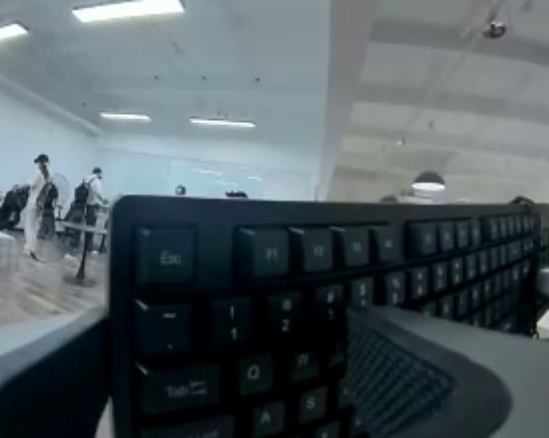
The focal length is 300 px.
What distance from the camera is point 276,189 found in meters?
6.150

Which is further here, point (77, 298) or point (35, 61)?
point (35, 61)

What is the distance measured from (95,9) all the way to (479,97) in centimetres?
532.5

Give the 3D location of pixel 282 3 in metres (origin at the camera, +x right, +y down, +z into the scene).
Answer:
(0.158, -2.416, 2.865)

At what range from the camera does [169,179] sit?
6.067 m

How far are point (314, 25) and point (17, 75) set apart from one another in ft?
16.339

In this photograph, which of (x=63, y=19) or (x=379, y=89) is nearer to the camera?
(x=63, y=19)

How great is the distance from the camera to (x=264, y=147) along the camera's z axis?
20.281 feet

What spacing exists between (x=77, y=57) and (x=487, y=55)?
6359 mm

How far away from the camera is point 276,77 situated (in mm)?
4601

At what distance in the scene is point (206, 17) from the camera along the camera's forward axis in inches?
124.83

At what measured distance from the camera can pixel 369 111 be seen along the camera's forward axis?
5.200 meters

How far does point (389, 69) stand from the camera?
12.789ft

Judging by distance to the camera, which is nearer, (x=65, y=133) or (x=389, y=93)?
(x=389, y=93)

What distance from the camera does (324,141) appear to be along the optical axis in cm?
308.1

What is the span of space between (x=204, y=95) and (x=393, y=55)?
3.543 metres

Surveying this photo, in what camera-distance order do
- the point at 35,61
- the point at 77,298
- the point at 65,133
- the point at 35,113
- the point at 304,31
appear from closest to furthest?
the point at 77,298, the point at 304,31, the point at 35,61, the point at 35,113, the point at 65,133

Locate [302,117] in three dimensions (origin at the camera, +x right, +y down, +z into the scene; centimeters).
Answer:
(61.0, -205.6, 594.0)

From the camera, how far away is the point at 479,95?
13.386ft

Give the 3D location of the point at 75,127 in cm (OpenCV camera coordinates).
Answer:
(-449.6, -195.8, 568.4)

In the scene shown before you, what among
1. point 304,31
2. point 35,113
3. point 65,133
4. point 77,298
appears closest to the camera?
point 77,298

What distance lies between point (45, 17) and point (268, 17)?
3.291 m

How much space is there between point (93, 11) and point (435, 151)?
682.5 cm
